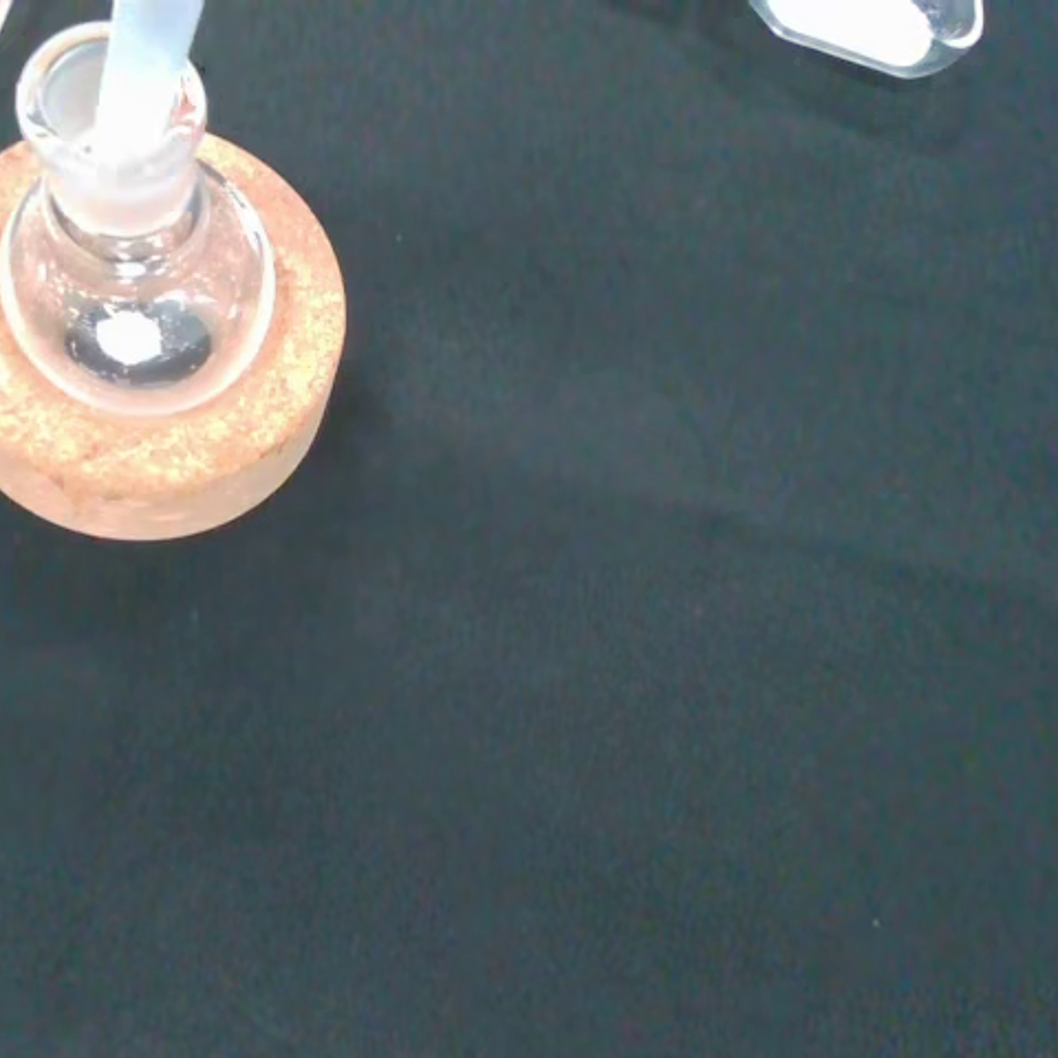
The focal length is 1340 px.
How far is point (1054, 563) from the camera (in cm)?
30.2
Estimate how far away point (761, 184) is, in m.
0.323
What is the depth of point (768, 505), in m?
0.294
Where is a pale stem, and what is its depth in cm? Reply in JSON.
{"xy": [148, 67], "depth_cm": 18.9}
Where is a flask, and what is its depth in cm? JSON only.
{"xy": [135, 274], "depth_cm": 23.3}
